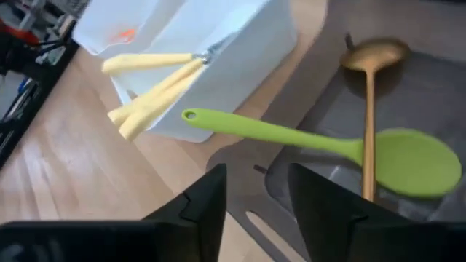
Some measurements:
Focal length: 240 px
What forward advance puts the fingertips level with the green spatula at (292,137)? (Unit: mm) 70 mm
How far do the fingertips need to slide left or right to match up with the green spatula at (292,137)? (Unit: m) right: 0.034 m
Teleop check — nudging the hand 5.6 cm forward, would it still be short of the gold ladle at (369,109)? yes
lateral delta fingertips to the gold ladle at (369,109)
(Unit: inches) right: 3.6 in
